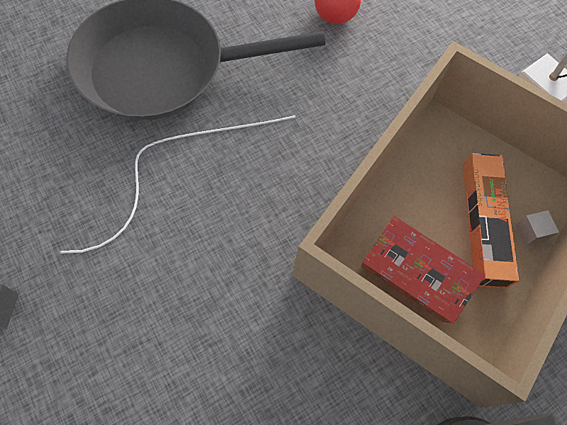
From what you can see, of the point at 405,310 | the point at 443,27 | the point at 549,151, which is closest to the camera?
the point at 405,310

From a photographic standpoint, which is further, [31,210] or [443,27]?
[443,27]

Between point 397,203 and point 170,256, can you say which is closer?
point 170,256

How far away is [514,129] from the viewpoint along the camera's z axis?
80.1 cm

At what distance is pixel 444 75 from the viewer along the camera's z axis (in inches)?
31.57

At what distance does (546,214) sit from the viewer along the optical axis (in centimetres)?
74.3

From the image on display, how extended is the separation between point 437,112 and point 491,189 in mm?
171

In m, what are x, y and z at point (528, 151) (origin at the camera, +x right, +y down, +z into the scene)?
(0.388, -0.097, 0.817)

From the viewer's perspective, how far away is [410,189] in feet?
2.586

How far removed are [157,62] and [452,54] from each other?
46.8 centimetres

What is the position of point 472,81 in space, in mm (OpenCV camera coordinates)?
(285, -197, 778)

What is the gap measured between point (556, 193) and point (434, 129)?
21.0 centimetres

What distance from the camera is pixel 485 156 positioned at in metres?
0.774

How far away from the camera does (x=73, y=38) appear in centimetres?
81.8

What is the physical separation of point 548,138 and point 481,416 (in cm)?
41.5

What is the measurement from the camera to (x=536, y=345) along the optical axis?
589 millimetres

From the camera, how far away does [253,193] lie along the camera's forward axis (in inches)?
30.50
